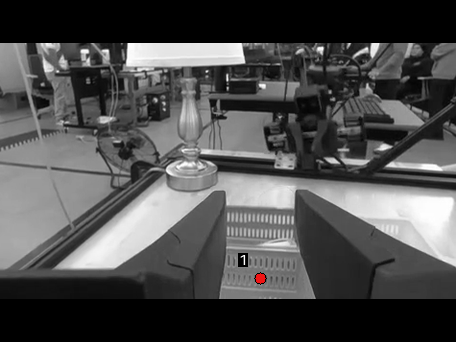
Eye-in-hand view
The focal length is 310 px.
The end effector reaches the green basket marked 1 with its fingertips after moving 3.1 centimeters to the right, 24.3 centimeters down and 22.4 centimeters forward.
